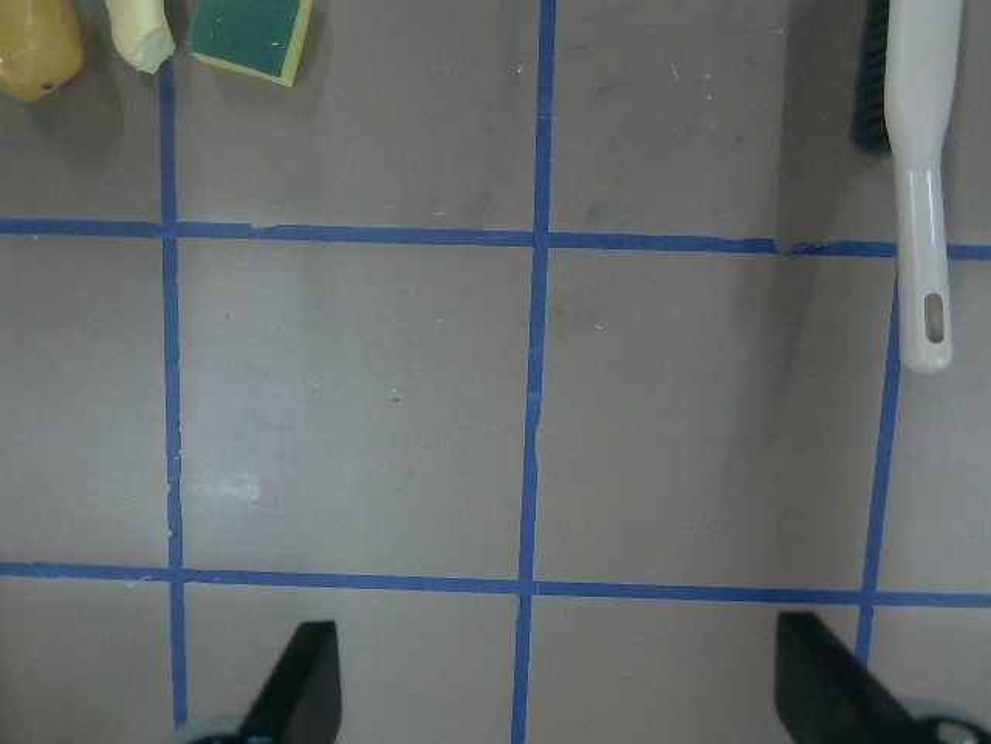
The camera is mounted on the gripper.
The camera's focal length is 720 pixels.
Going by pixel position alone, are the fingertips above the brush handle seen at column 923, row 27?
no

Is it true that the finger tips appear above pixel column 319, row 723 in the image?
yes

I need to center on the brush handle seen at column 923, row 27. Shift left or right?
right

